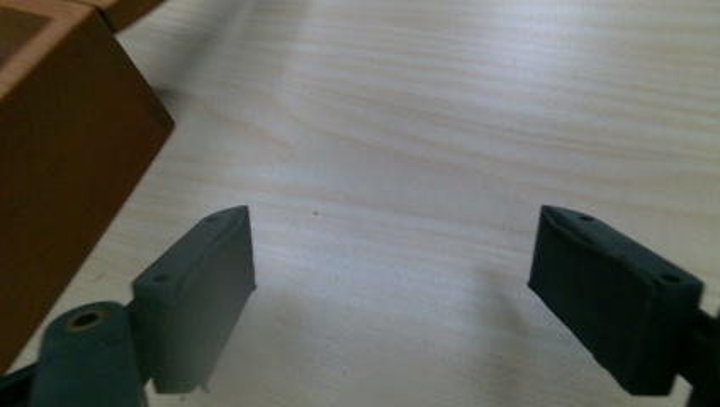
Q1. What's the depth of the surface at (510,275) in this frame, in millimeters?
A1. 119 mm.

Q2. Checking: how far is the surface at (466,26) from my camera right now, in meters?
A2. 0.172 m.

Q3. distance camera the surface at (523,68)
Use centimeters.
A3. 15.9 cm.

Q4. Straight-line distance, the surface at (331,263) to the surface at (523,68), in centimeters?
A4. 11.8 cm.

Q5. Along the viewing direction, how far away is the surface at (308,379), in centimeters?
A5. 10.7 cm.

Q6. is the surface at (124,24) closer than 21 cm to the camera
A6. Yes.

